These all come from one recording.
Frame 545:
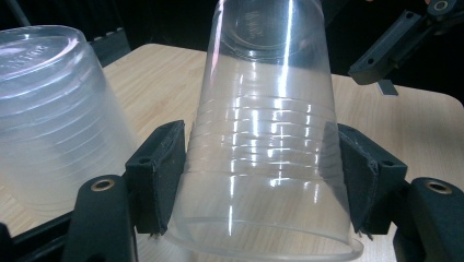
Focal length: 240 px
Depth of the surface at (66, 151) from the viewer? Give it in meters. Seen from the camera, the surface at (66, 151) lies at a depth of 0.087 m.
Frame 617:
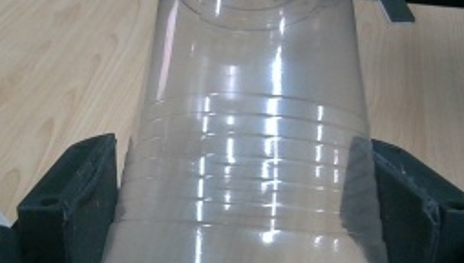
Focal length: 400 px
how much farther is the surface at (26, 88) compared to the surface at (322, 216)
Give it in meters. Relative to the camera, the surface at (26, 88) is deeper than the surface at (322, 216) by 0.251 m.
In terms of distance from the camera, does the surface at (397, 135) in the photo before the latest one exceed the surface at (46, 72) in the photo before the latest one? yes
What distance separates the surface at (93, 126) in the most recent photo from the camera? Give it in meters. The surface at (93, 126) in the most recent photo has a depth from the camera of 0.293 m.
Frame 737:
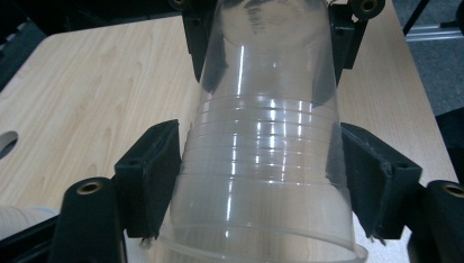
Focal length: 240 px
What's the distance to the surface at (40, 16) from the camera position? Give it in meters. The range from the camera to the surface at (40, 16) is 1.232 m.
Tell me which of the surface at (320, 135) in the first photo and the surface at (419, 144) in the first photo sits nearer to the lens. For the surface at (320, 135) in the first photo versus the surface at (419, 144) in the first photo, closer to the camera is the surface at (320, 135) in the first photo.
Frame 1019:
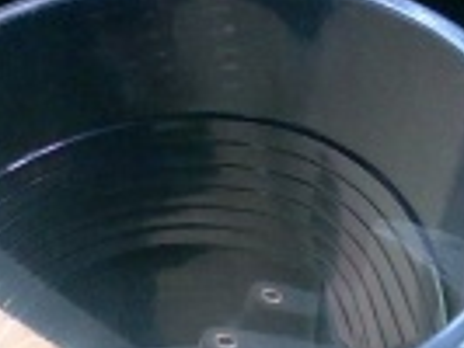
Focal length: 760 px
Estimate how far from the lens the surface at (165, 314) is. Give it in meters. From where the picture was taken, the surface at (165, 314) is about 0.158 m away.
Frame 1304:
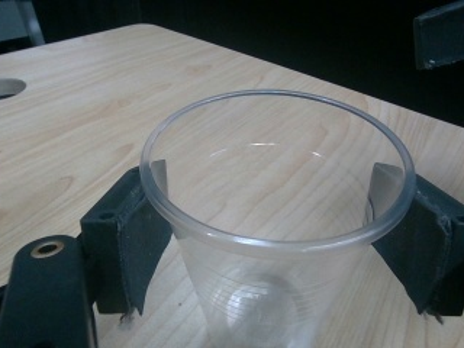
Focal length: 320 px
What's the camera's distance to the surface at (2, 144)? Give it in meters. In camera coordinates, the surface at (2, 144) has a depth of 0.237 m.
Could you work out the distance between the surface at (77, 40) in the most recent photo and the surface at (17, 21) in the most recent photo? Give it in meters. Between the surface at (77, 40) in the most recent photo and the surface at (17, 21) in the most recent photo, the distance is 1.310 m.
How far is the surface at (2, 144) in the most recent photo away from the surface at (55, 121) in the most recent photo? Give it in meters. The distance separating the surface at (2, 144) in the most recent photo and the surface at (55, 121) in the most recent photo is roughly 0.043 m.
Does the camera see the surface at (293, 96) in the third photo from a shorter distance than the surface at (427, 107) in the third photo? yes
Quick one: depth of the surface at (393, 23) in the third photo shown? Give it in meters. Seen from the camera, the surface at (393, 23) in the third photo shown lies at a depth of 0.294 m.
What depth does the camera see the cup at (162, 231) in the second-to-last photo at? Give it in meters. The cup at (162, 231) in the second-to-last photo lies at roughly 0.151 m from the camera.
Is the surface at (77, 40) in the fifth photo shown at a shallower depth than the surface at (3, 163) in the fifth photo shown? no
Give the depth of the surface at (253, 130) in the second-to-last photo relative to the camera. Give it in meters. The surface at (253, 130) in the second-to-last photo is at a depth of 0.131 m.
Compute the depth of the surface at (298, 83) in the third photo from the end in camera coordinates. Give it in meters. The range from the camera to the surface at (298, 83) in the third photo from the end is 0.079 m.
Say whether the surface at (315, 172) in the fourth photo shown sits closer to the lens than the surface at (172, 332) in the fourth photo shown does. yes
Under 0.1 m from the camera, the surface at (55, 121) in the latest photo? no
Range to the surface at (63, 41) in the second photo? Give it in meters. The surface at (63, 41) in the second photo sits 0.371 m from the camera.
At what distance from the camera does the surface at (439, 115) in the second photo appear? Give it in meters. The surface at (439, 115) in the second photo lies at roughly 0.300 m from the camera.
